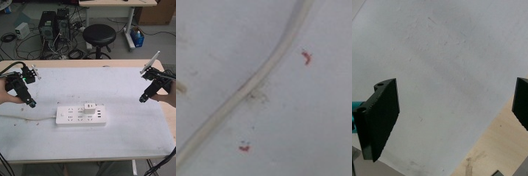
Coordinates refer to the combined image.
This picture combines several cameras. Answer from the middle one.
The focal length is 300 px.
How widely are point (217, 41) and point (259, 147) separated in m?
0.100

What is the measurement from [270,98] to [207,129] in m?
0.062

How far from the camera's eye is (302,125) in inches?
10.43

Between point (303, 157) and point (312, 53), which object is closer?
point (312, 53)

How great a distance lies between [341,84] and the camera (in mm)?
254

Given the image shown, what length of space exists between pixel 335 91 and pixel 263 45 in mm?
72

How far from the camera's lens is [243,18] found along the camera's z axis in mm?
243

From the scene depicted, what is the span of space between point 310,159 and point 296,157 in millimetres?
12

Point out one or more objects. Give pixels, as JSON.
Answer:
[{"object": "cable", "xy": [264, 67]}]

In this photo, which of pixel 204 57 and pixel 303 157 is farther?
pixel 303 157

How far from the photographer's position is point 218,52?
251 millimetres

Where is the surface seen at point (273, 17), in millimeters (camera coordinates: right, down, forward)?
(7, -57, 242)

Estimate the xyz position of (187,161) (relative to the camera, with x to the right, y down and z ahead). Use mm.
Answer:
(-70, 66, 279)

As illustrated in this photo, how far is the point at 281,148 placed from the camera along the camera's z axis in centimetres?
27.2

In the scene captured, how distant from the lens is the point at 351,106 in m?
0.259

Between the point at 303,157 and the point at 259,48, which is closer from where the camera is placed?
the point at 259,48

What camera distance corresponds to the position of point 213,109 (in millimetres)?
264

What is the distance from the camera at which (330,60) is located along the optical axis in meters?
0.249
